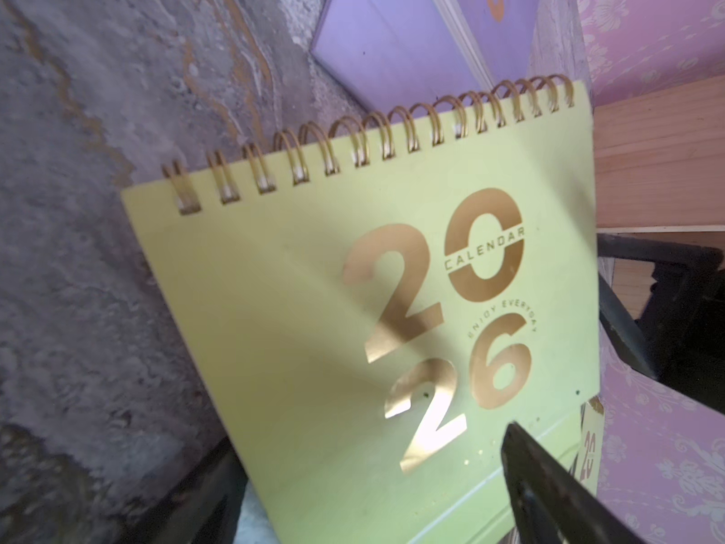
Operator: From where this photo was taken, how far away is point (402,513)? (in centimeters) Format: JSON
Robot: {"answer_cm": 10.8}
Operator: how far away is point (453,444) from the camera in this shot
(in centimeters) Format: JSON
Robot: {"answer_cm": 11.2}
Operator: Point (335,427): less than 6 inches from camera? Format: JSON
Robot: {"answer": true}
